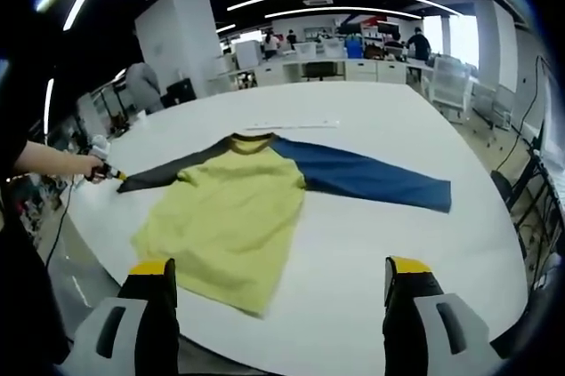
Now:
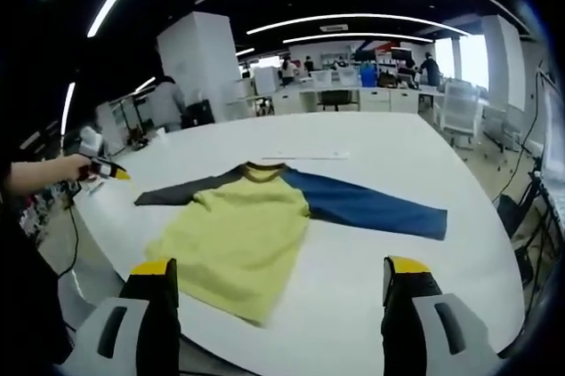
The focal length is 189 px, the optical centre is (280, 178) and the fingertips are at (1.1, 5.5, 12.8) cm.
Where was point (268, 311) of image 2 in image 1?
[265, 300]
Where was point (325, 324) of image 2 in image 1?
[329, 311]
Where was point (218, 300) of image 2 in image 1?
[210, 289]
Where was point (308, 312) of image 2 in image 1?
[309, 298]
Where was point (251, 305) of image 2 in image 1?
[246, 293]
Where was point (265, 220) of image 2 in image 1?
[256, 195]
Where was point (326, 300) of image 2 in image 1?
[328, 283]
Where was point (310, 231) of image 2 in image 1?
[307, 204]
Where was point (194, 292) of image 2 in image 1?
[185, 282]
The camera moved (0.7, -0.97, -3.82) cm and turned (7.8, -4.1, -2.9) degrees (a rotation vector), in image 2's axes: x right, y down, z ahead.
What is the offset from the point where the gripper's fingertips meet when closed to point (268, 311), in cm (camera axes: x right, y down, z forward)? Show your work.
Match in image 1: (265, 300)
Lens distortion: too large to triangulate
Estimated depth ≈ 22.4 cm
Right of the camera ≈ -1.7 cm
Down from the camera ≈ 19.4 cm
From the fingertips = (right, down, depth) - fingertips = (-1.7, 19.4, 22.4) - (1.1, 5.5, 12.8) = (-2.8, 13.9, 9.6) cm
Between the fingers? no
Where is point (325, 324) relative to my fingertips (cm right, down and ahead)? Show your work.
Match in image 1: (329, 311)
Lens distortion: too large to triangulate
Estimated depth ≈ 19.3 cm
Right of the camera ≈ 6.1 cm
Down from the camera ≈ 19.9 cm
From the fingertips = (right, down, depth) - fingertips = (6.1, 19.9, 19.3) - (1.1, 5.5, 12.8) = (5.0, 14.4, 6.5) cm
Between the fingers? no
